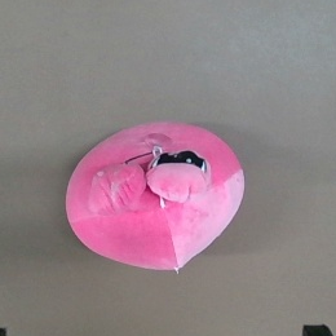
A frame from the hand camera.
Could a parallel gripper set to 38 centimetres close around the toy located at 156,194? Return a boolean. Answer: true
Looking at this photo, what's the depth of the toy located at 156,194? Roughly is fine. Don't use digits. Answer: forty-five centimetres
